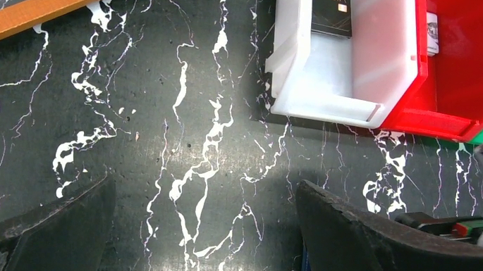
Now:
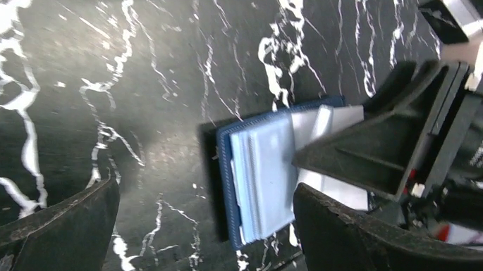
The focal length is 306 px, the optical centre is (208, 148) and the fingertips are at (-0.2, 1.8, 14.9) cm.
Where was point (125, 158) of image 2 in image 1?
[251, 230]
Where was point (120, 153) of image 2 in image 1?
[249, 226]
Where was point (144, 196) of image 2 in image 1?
[255, 264]
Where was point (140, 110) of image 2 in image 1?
[270, 202]
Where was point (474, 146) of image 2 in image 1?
out of view
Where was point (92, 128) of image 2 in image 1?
[239, 203]
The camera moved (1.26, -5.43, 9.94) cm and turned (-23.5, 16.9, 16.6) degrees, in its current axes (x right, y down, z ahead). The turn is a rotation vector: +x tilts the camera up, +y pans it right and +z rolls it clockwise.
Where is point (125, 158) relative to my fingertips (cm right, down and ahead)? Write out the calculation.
Same point in image 1: (251, 230)
Lens distortion: small
Corrected for the turn = (251, 230) rotated by (23.5, -16.9, -16.6) degrees = (163, 101)
Shift in y = 101 - 158 = -57 px
Pixels from centre = 101 - 148 = -47 px
Depth = (focal length * move down - pixels from centre * move ahead) / shift = (306 * (-5.43) - (-47) * 9.94) / (-57) = (-1661.58 - (-467.18)) / (-57) = -1194.4 / (-57) = 21.0 cm
Right of the camera = (x - centre x) * depth / focal length = (125 - 208) * 21.0 / 306 = -5.7 cm
Down from the camera = (y - centre y) * depth / focal length = (158 - 148) * 21.0 / 306 = 0.7 cm
From the fingertips = (right, down, depth) - fingertips = (-5.7, 0.7, 21.0) - (-0.2, 1.8, 14.9) = (-5.5, -1.1, 6.1) cm
Between the fingers? no
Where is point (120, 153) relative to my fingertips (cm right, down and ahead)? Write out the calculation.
Same point in image 1: (249, 226)
Lens distortion: small
Corrected for the turn = (249, 226) rotated by (23.5, -16.9, -16.6) degrees = (160, 98)
Shift in y = 98 - 153 = -55 px
Pixels from centre = 98 - 148 = -50 px
Depth = (focal length * move down - pixels from centre * move ahead) / shift = (306 * (-5.43) - (-50) * 9.94) / (-55) = (-1661.58 - (-497)) / (-55) = -1164.58 / (-55) = 21.2 cm
Right of the camera = (x - centre x) * depth / focal length = (120 - 208) * 21.2 / 306 = -6.1 cm
Down from the camera = (y - centre y) * depth / focal length = (153 - 148) * 21.2 / 306 = 0.3 cm
From the fingertips = (right, down, depth) - fingertips = (-6.1, 0.3, 21.2) - (-0.2, 1.8, 14.9) = (-5.9, -1.5, 6.3) cm
Between the fingers? no
